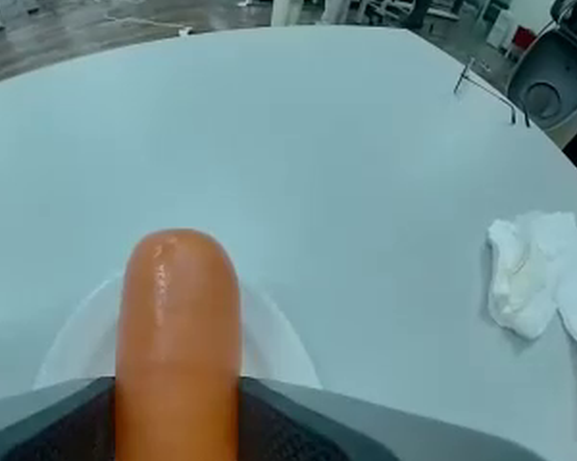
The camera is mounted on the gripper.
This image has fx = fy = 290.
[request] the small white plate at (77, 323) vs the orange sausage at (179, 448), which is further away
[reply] The small white plate.
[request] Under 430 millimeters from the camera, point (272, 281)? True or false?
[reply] True.
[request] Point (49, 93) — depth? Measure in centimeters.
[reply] 21.5 centimeters.
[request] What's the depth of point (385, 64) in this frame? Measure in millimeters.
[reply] 428 millimeters.
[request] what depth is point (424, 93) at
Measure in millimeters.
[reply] 402 millimeters.
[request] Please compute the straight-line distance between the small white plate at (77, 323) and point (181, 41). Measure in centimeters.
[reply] 35.3 centimeters.
